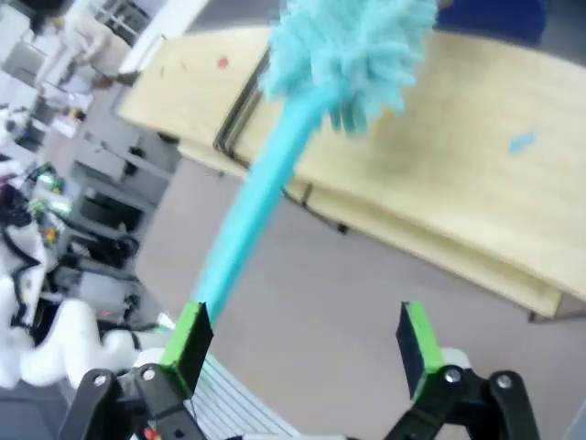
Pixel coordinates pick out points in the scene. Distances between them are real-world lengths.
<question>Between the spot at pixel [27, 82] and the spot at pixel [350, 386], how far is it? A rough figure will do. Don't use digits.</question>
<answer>Six thousand fourteen millimetres.</answer>
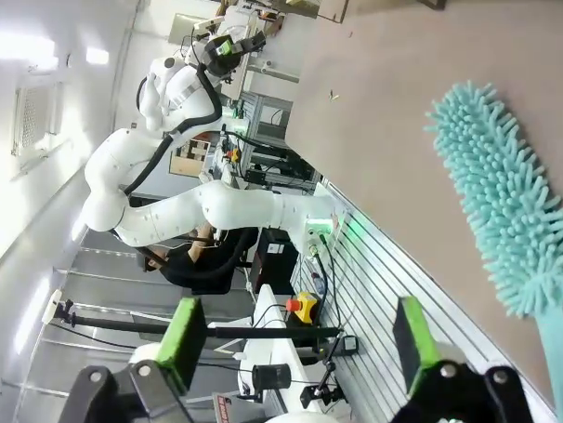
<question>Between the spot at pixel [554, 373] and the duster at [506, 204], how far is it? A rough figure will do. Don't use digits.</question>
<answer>One hundred eighty-two millimetres.</answer>
